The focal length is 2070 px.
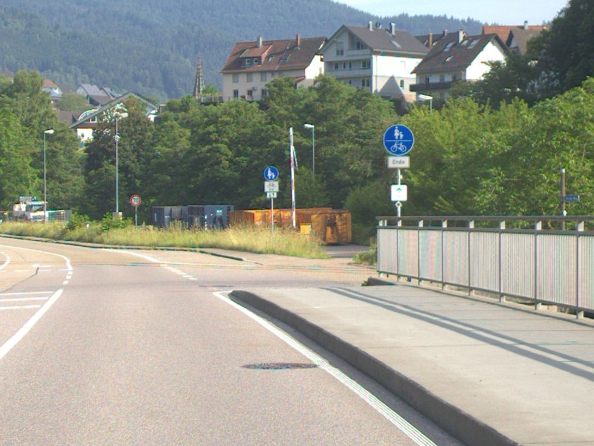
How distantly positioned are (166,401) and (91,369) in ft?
11.5

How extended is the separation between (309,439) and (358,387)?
421 centimetres

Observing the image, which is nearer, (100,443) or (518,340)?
(100,443)

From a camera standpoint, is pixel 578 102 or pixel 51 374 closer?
pixel 51 374

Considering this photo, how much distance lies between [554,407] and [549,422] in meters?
0.90

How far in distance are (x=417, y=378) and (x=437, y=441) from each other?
129 inches

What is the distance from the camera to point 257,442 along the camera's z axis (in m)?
13.6

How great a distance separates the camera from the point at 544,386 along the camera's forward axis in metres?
15.6

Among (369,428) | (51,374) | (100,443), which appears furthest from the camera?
(51,374)

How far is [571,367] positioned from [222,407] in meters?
3.24

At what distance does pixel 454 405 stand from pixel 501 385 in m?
1.23

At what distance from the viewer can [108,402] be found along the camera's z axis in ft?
53.9

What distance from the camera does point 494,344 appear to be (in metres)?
20.4

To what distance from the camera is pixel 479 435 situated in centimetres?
1341

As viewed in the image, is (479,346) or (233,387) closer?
(233,387)

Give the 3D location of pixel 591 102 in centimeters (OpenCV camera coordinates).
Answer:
(1061, -432, 7513)

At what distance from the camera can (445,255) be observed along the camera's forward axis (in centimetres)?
3552

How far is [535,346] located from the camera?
2018 centimetres

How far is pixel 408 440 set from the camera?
44.7 feet

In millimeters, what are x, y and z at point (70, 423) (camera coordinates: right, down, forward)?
(-1634, 1436, 14847)

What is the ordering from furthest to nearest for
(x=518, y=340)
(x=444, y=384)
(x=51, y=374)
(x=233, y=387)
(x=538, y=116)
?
(x=538, y=116)
(x=518, y=340)
(x=51, y=374)
(x=233, y=387)
(x=444, y=384)

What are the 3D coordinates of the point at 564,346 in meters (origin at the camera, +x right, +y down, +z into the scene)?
(2.57, 1.18, 20.04)

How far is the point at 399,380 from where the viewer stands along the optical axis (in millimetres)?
18108
